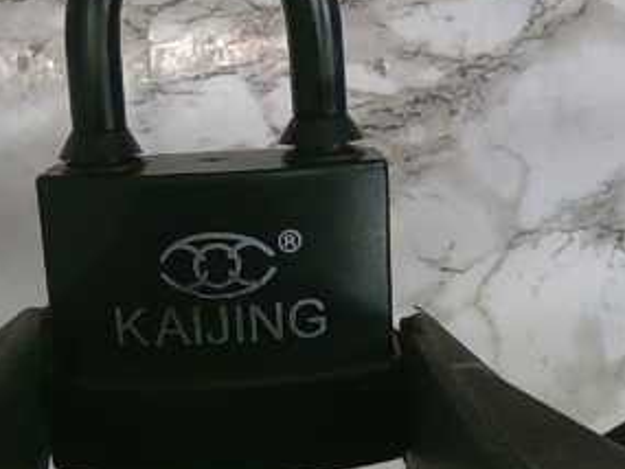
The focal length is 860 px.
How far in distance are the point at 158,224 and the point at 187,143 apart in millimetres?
177

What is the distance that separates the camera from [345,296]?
12.7 cm

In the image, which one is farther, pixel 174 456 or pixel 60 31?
pixel 60 31

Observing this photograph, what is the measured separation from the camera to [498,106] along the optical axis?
369 millimetres

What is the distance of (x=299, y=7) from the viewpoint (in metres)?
0.127

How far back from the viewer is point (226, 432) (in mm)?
128

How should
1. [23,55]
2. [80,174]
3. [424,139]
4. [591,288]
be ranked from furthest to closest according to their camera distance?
[591,288]
[424,139]
[23,55]
[80,174]

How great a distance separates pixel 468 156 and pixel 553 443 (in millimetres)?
279

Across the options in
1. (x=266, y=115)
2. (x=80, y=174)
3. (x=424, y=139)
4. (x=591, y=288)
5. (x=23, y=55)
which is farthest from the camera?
(x=591, y=288)

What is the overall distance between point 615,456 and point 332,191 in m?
0.053

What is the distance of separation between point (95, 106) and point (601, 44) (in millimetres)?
325

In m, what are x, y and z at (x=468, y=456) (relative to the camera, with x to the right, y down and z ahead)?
(0.018, 0.026, 0.101)

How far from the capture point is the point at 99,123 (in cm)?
12.7

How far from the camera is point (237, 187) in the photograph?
12.1 cm

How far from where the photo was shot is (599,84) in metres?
0.399

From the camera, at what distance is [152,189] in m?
0.121

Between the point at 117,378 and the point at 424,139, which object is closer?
the point at 117,378

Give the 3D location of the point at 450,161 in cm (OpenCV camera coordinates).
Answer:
(5.7, -3.0, 35.7)

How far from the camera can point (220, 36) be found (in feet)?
0.979

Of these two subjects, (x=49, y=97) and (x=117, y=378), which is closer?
(x=117, y=378)

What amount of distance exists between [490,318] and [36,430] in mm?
274

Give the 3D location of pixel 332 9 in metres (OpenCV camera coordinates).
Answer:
(0.003, -0.034, 0.128)
